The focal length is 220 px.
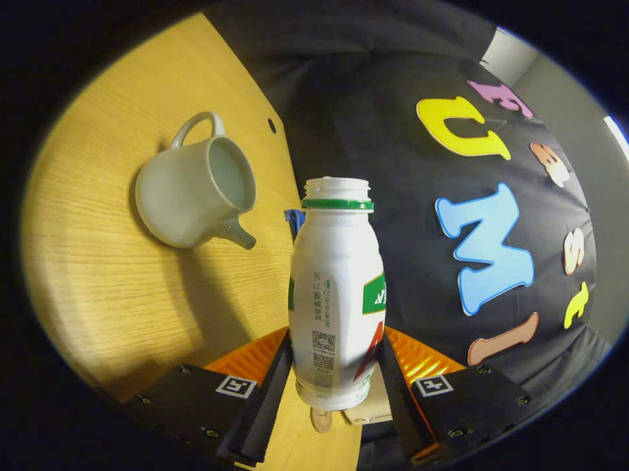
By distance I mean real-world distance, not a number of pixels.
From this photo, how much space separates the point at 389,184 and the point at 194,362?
22.44 inches

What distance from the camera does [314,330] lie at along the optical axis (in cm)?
9.4

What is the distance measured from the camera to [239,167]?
0.15m

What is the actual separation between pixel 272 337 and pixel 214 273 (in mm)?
121

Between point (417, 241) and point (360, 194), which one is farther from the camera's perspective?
point (417, 241)

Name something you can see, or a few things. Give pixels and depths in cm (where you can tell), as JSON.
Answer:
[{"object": "lidless white ceramic teapot", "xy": [194, 190], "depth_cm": 10.6}, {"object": "counter", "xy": [96, 288]}, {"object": "green neck ring", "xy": [337, 205]}]

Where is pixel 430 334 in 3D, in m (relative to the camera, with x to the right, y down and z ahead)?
(0.304, 0.303, 0.440)

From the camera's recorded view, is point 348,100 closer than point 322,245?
No

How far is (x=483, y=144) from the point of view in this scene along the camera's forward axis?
0.45 m

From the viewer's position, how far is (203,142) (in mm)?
101

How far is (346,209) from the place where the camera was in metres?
0.09

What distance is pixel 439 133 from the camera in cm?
50.4

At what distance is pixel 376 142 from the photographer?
0.55m

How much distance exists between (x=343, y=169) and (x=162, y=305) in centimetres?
56.1

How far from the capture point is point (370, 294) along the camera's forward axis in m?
0.09

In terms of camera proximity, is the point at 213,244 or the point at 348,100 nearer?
the point at 213,244

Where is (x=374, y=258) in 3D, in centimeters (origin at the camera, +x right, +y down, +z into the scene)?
(2.9, 1.2, 9.7)

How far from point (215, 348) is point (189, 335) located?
33mm
